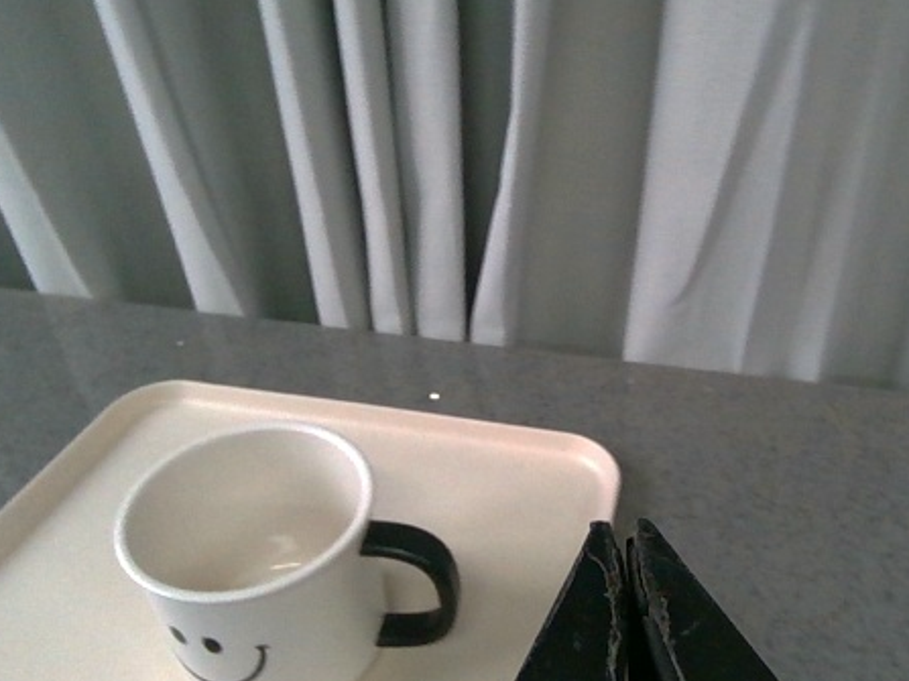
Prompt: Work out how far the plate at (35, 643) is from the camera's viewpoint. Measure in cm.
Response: About 35.8 cm.

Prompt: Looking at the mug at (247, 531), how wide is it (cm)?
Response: Close to 8.4 cm.

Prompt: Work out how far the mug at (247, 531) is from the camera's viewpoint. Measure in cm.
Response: Maybe 36.1 cm.

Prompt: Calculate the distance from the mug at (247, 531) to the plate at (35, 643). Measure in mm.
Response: 107 mm or so.

